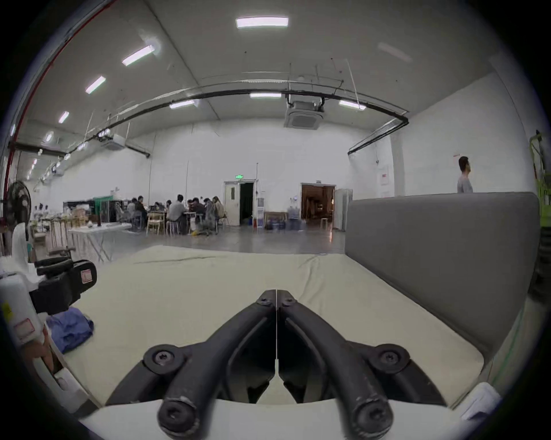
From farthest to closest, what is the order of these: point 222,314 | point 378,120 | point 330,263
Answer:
1. point 378,120
2. point 330,263
3. point 222,314

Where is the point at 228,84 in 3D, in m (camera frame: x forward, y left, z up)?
(4.213, 1.636, 4.711)

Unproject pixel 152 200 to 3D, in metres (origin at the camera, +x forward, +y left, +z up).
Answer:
(6.876, 6.359, 0.998)

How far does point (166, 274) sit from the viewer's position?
2.693 feet

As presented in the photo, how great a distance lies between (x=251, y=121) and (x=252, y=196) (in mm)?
3782

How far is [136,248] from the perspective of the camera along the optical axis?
271.4 cm

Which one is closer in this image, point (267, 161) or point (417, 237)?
point (417, 237)

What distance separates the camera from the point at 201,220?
15.579ft

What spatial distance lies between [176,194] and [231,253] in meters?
7.301

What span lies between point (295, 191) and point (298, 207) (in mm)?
753

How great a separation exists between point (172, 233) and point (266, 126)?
6222 millimetres

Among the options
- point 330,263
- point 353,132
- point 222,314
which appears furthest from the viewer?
point 353,132

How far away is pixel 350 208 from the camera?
1.333 m

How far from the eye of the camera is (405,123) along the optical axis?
337.5 centimetres

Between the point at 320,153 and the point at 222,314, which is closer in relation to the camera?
the point at 222,314

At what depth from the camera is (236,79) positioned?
3.924 meters

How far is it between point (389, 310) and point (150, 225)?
6398 mm

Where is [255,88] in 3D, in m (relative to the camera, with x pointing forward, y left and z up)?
(4.500, 0.701, 4.661)

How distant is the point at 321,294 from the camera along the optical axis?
28.86 inches

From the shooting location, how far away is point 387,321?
17.86 inches

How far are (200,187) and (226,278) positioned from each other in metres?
7.205

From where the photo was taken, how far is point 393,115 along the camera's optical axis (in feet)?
10.577

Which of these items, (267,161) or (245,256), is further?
(267,161)
